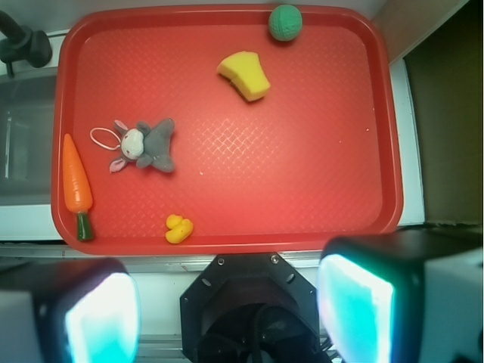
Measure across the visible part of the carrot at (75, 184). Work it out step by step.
Actual size ~ 12.1 cm
Edges: (70, 136), (83, 241)
Apparent size = sqrt((83 - 70)**2 + (241 - 136)**2) = 106 px
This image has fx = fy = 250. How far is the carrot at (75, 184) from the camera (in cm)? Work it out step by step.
Depth = focal length * actual size / apparent size = 250 * 12.1 / 106 = 28.5 cm
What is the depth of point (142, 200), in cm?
28.8
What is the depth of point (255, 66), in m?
0.28
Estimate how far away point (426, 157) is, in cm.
29.9
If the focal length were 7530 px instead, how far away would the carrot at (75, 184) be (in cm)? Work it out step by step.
Depth = focal length * actual size / apparent size = 7530 * 12.1 / 106 = 859.6 cm
